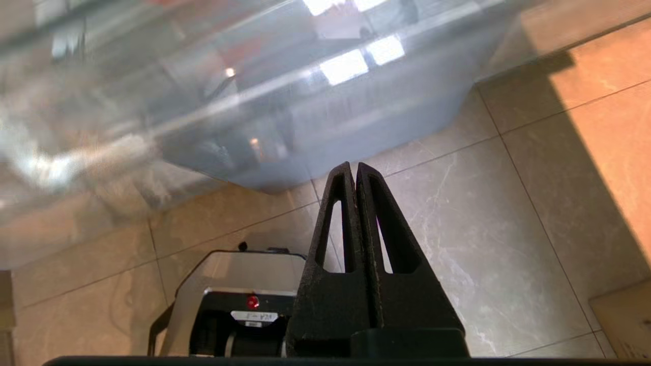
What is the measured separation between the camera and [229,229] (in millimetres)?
1131

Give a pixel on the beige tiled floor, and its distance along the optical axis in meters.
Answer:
[508, 213], 0.969 meters

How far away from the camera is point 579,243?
3.029 feet

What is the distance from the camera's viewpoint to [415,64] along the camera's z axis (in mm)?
552

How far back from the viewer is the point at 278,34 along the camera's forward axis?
0.372m

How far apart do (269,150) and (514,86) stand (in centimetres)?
80.1

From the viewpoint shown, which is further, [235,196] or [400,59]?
[235,196]

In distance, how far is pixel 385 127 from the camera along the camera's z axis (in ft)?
2.676

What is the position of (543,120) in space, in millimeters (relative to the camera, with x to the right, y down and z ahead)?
(656, -189, 985)

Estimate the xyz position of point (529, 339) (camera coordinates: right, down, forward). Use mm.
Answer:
(572, 441, 916)

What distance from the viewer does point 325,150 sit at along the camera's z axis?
2.720 feet

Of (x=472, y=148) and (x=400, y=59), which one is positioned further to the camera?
(x=472, y=148)

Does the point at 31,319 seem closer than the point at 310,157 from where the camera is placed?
No

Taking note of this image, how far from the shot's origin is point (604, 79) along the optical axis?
0.966 m

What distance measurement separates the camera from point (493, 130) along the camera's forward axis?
1007 millimetres

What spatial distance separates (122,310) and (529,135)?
1.495 meters

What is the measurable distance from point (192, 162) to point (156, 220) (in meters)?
0.692

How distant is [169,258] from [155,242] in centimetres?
8.1
